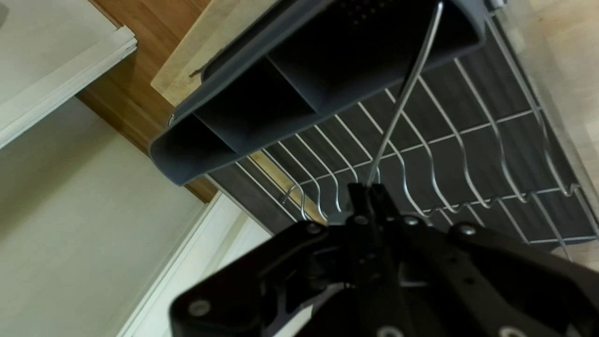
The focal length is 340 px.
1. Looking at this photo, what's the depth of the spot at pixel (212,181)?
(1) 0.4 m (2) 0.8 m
1
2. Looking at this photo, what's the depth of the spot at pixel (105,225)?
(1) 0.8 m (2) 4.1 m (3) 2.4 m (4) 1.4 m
3
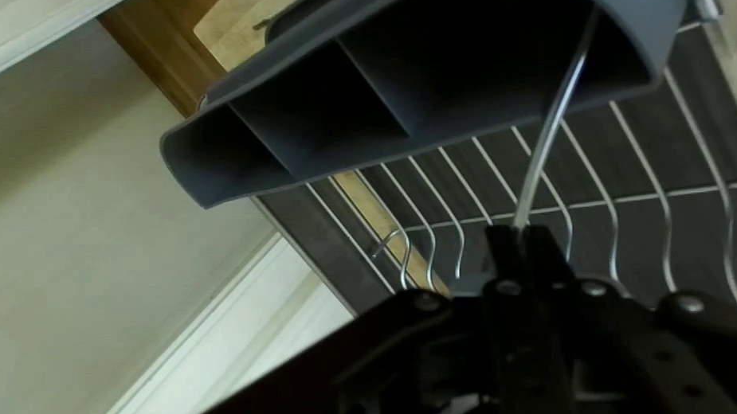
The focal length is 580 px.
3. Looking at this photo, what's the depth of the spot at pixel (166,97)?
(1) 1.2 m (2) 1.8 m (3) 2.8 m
3
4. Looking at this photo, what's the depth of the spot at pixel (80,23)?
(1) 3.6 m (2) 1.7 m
2
